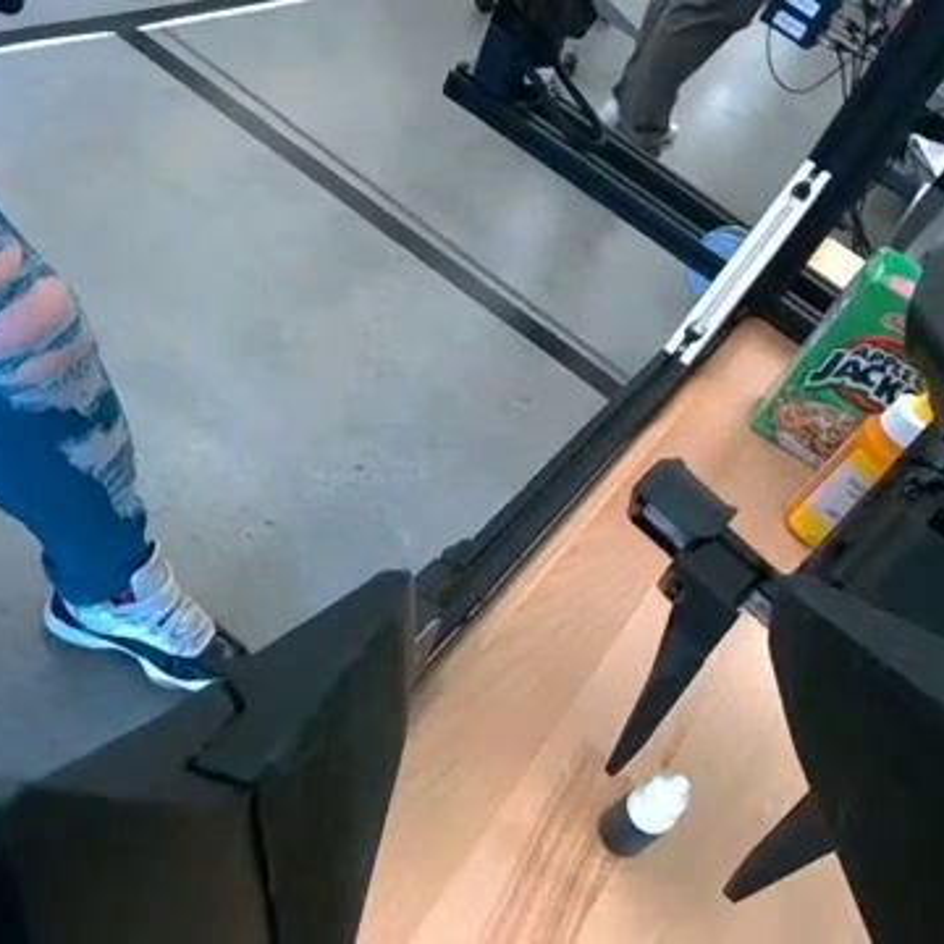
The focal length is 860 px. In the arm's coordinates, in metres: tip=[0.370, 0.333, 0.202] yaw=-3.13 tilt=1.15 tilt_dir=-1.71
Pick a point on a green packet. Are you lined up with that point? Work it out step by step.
Green packet: at (840, 381)
Going straight down, the gripper lands: below the picture
Gap right in the picture ≈ 0.229 m
Gap up in the picture ≈ 0.305 m
Picture right, in the arm's axes = (cos(yaw), sin(yaw)) = (cos(-3.13), sin(-3.13)) = (-1.000, -0.012)
Picture up, in the arm's axes = (-sin(yaw), cos(yaw)) = (0.012, -1.000)
Move = gap right × picture right + gap up × picture up = 0.229 × (-1.000, -0.012) + 0.305 × (0.012, -1.000) = (-0.225, -0.308) m
Goal = tip + move = (0.370, 0.333) + (-0.225, -0.308) = (0.145, 0.025) m
Length of the move = √((-0.225)² + (-0.308)²) = 0.381 m
Lined up (within 0.02 m)? 0.381 ≥ 0.02, so no
